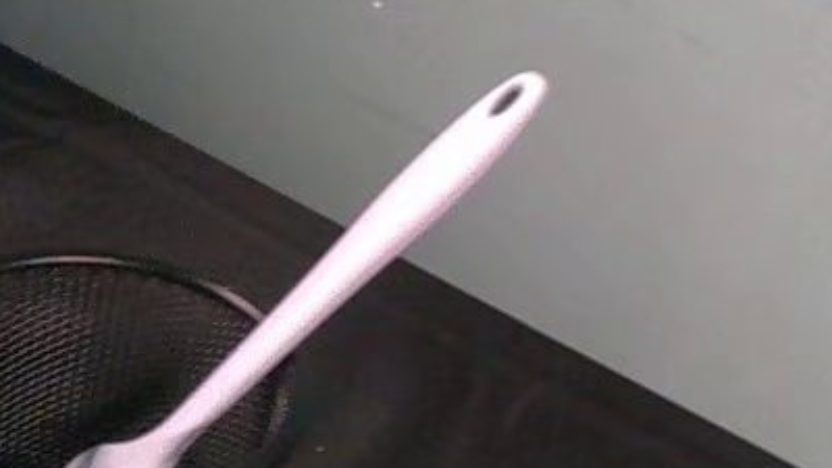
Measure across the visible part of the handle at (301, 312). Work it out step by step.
True size ≈ 13.5 cm
Endpoints: (164, 450), (539, 75)
Size in the image = √((539 − 164)² + (450 − 75)²) = 530 px
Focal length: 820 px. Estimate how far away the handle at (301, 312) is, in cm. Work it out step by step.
Depth = focal length × true size ÷ size in the image = 820 × 13.5 ÷ 530 = 20.9 cm
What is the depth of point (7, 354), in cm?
20.7
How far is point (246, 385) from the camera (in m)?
0.21
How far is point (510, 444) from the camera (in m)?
0.37
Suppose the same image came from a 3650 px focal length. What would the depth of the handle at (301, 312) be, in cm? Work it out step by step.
Depth = focal length × true size ÷ size in the image = 3650 × 13.5 ÷ 530 = 93.0 cm
